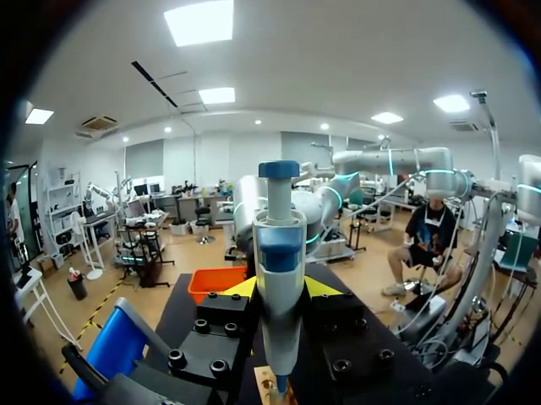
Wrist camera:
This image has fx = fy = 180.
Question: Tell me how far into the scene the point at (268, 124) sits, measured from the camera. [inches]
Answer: about 175.5 in

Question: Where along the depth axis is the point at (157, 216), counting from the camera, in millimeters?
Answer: about 1793 mm

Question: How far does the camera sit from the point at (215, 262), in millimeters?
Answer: about 2347 mm

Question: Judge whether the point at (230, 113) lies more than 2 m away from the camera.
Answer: yep

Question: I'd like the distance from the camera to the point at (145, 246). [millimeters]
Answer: about 2084 mm

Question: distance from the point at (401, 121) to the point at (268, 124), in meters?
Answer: about 3.580 m

